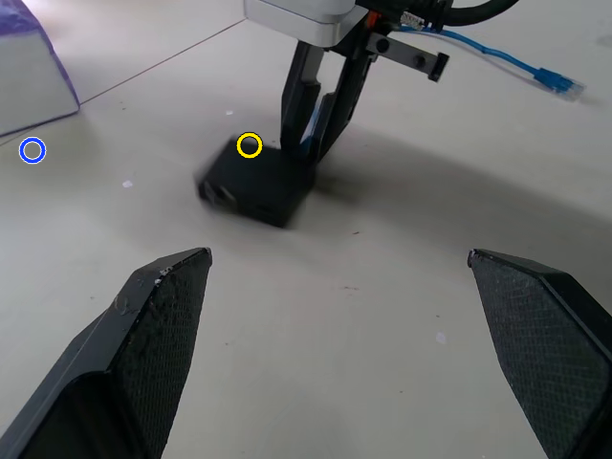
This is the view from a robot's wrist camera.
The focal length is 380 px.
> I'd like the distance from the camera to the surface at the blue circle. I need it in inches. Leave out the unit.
9.0
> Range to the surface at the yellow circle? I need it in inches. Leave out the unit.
8.6
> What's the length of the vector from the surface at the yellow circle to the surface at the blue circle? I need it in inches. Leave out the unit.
5.3
